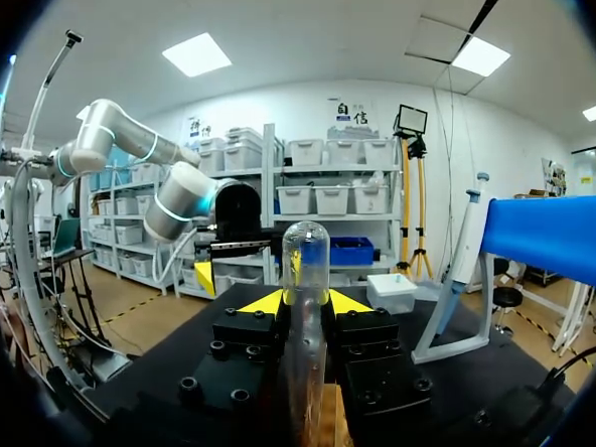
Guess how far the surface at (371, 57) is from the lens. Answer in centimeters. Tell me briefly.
The depth of the surface at (371, 57) is 165.1 cm.
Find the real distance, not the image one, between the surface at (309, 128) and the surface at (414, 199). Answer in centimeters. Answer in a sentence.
In the real scene, the surface at (309, 128) and the surface at (414, 199) are separated by 142.7 cm, point to point.
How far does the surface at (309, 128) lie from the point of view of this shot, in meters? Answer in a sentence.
The distance between the lens and the surface at (309, 128) is 2.263 m.
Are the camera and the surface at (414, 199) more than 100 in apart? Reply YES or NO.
NO
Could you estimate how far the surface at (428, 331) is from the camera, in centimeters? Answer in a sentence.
Measured from the camera, the surface at (428, 331) is 25.5 cm away.
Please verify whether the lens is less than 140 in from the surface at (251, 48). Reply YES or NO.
YES
